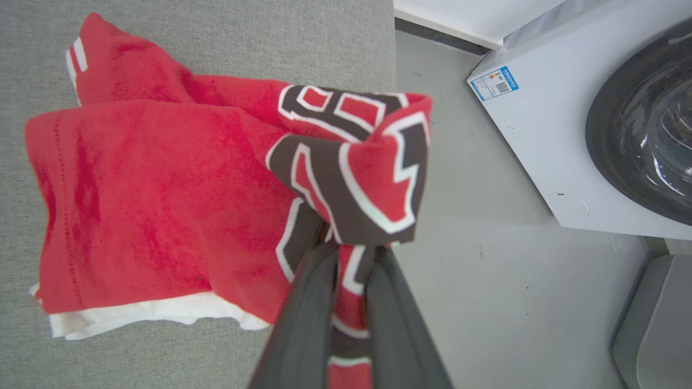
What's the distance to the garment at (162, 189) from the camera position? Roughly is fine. roughly 13 cm
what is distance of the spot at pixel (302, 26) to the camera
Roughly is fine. roughly 20 cm
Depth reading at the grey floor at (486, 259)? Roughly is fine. roughly 74 cm
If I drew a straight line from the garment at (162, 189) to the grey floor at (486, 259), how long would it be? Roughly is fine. roughly 81 cm
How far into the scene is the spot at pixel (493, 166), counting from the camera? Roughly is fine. roughly 76 cm
